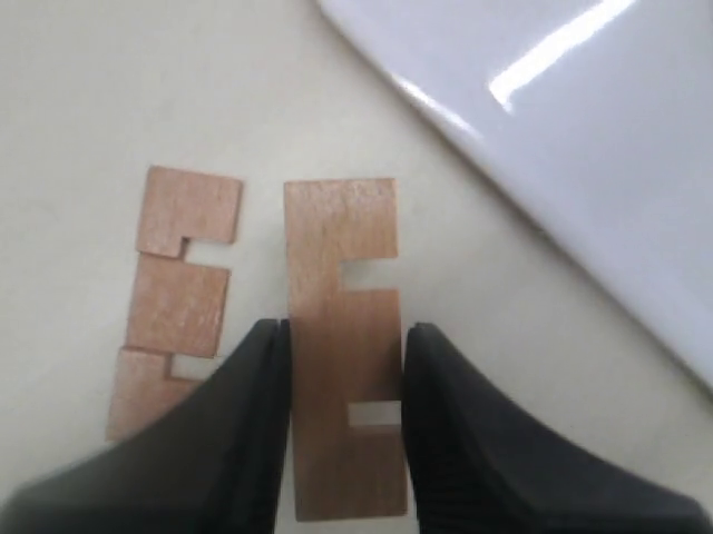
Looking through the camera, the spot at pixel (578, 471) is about 6.3 cm away.
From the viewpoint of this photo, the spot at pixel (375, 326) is 11.7 cm away.
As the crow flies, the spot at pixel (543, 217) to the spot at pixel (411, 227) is 3.5 cm.
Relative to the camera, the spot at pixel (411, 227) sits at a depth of 15.4 cm.
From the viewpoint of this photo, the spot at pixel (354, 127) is 15.3 cm away.
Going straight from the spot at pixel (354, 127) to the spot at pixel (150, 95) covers 5.7 cm.
